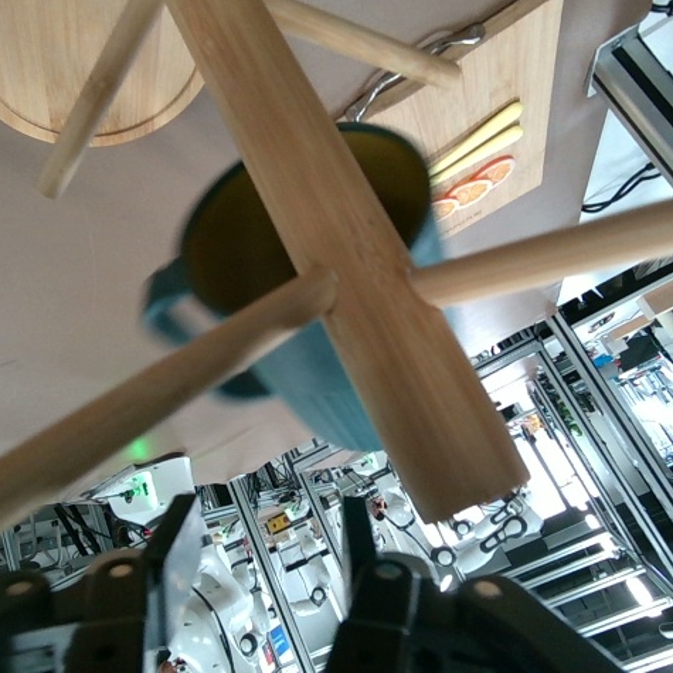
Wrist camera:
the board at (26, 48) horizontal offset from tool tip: 5.2 inches to the left
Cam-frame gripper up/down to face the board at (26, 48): up
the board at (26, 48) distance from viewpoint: 10.9 inches
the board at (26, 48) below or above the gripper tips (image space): above
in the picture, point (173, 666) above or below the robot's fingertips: below
